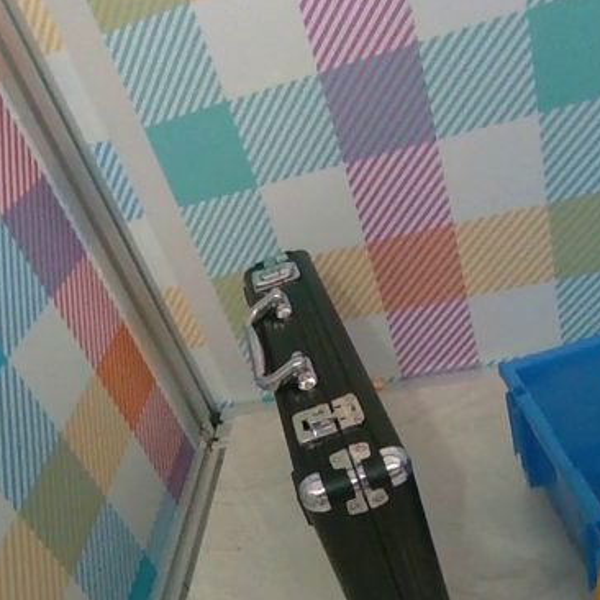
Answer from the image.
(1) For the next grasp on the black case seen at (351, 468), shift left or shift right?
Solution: right
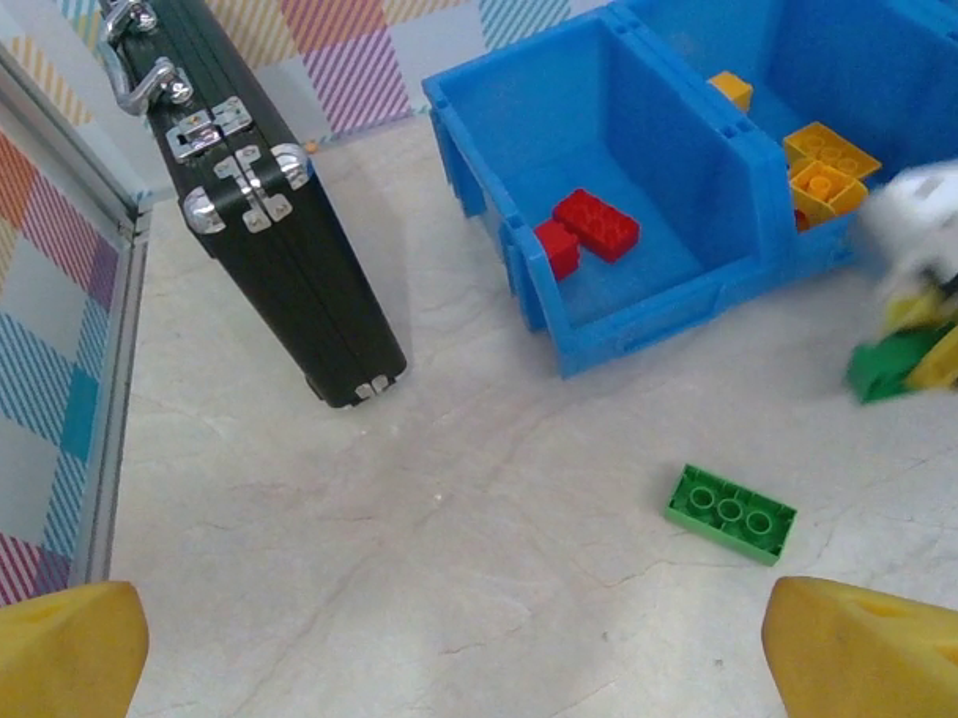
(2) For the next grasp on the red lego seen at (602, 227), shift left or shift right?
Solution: right
